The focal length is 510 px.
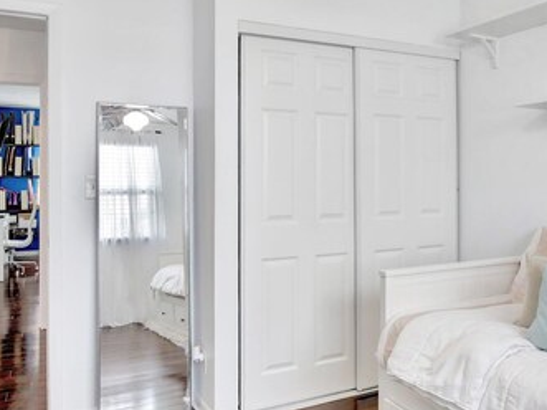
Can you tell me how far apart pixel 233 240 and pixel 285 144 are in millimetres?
590

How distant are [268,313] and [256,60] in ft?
4.38

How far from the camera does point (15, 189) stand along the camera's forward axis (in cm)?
851

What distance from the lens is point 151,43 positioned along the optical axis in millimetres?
2766

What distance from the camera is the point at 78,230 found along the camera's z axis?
2.64 meters

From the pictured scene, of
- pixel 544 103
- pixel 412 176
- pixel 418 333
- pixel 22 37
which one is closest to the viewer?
pixel 418 333

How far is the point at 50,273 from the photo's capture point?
258cm

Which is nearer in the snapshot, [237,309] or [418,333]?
[418,333]

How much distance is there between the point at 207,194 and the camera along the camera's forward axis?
2.69 m

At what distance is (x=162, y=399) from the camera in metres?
2.74

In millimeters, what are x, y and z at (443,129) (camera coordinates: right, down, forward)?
(1070, -473, 3278)

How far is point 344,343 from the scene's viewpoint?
2.95 meters

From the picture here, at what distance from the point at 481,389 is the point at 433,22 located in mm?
2353

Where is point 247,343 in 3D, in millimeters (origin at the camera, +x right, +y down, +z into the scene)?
(-140, 721, 2673)

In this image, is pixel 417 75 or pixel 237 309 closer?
pixel 237 309

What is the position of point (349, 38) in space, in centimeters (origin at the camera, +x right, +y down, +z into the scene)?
(43, -94, 293)

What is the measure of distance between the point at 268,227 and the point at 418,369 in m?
1.12

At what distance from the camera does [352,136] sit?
2.96 metres

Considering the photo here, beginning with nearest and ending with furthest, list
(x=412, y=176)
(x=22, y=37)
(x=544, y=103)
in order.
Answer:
(x=544, y=103) < (x=412, y=176) < (x=22, y=37)

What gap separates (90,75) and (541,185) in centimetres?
247

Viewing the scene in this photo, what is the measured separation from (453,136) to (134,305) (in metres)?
2.20

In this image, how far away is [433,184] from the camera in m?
3.23
